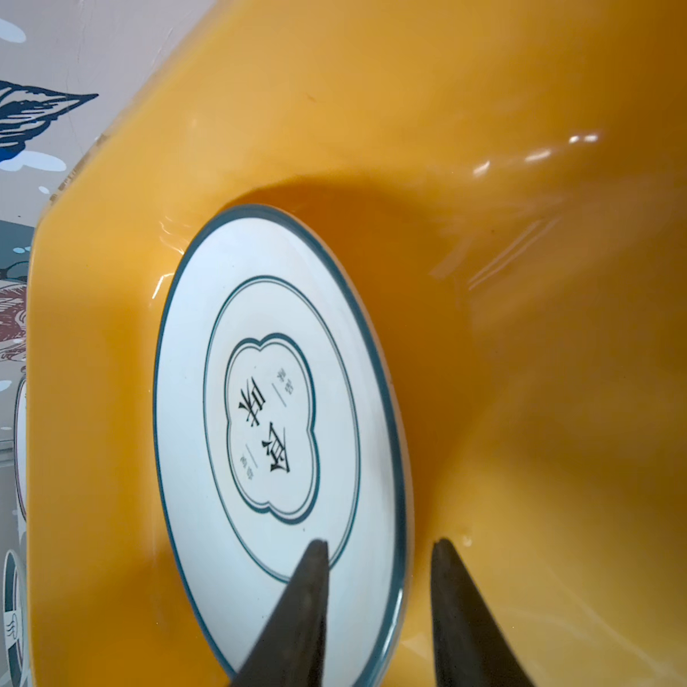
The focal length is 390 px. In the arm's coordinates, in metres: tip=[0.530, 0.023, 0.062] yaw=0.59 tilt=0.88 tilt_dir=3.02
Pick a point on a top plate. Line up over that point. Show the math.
Top plate: pixel (279, 439)
Going straight down, the gripper lands at: (397, 545)
Gap right in the image ~ -0.067 m
Gap up in the image ~ 0.016 m
Image right, in the arm's axes = (cos(yaw), sin(yaw)) = (cos(0.59), sin(0.59)) = (0.831, 0.556)
Image up, in the arm's axes = (-sin(yaw), cos(yaw)) = (-0.556, 0.831)
Move = gap right * image right + gap up * image up = -0.067 * (0.831, 0.556) + 0.016 * (-0.556, 0.831) = (-0.065, -0.024) m
New position = tip + move = (0.530, 0.023) + (-0.065, -0.024) = (0.465, -0.001) m
Distance to move = sqrt((-0.065)**2 + (-0.024)**2) = 0.069 m
Lined up before the move (within 0.02 m)? 0.069 >= 0.02, so no
